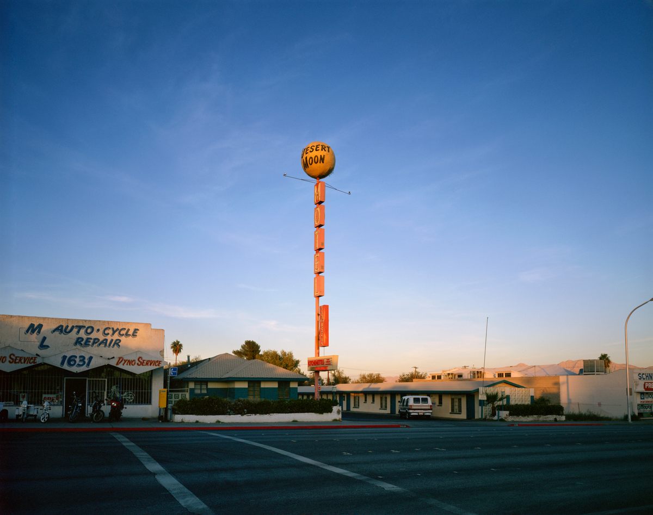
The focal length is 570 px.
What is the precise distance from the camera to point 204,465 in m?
12.8

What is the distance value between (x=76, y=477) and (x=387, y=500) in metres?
6.11

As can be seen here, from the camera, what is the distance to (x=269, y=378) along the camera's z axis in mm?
42875

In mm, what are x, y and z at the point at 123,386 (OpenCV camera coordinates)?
(-11311, 7227, 31859)

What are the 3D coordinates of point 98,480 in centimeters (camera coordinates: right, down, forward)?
(-431, 422, 1079)

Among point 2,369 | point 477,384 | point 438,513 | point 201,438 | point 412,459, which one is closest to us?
point 438,513

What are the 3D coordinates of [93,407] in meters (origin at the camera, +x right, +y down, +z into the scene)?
(-11.16, 7.16, 27.33)

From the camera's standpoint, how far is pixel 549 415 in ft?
150

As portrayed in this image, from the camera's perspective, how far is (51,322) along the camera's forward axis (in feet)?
100

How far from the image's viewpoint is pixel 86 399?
30.7 m

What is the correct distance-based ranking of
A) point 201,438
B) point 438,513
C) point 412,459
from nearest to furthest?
point 438,513
point 412,459
point 201,438

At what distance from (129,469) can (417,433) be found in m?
15.8

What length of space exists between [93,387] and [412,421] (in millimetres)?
21516

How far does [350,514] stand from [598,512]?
12.9 ft

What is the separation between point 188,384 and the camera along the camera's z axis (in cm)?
4272

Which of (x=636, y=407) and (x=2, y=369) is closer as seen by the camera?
(x=2, y=369)

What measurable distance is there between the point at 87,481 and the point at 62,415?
871 inches

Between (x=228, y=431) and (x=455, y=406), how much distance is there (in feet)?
98.9

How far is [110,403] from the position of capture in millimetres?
29031

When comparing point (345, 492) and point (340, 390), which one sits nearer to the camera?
point (345, 492)

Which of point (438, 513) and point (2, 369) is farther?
point (2, 369)

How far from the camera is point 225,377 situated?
41.8 m

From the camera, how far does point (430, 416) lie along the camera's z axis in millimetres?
45812
